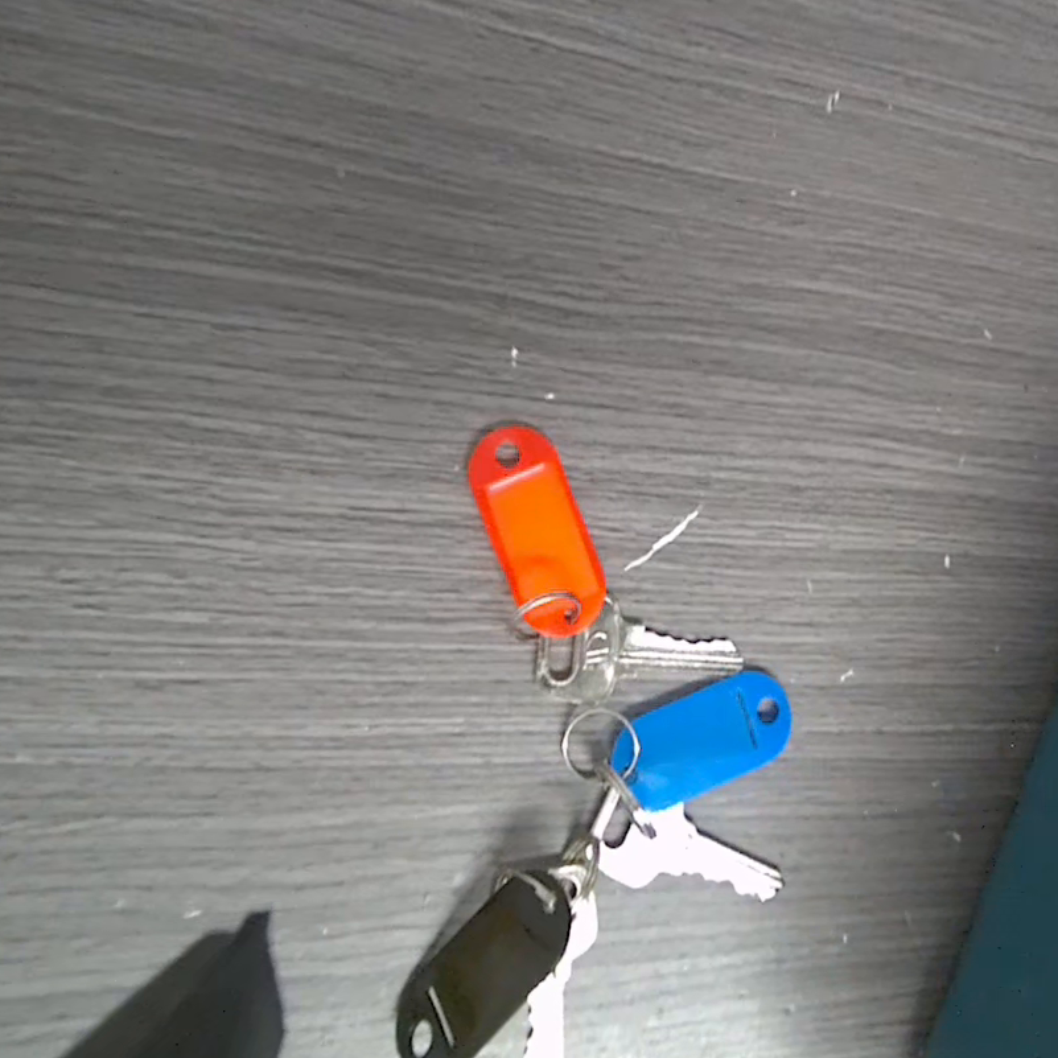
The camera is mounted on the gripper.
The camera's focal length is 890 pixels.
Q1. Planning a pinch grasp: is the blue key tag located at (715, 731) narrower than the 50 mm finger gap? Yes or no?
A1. Yes.

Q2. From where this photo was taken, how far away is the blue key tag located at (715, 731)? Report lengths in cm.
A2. 22.1 cm.

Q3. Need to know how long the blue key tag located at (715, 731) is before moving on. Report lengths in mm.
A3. 46 mm.

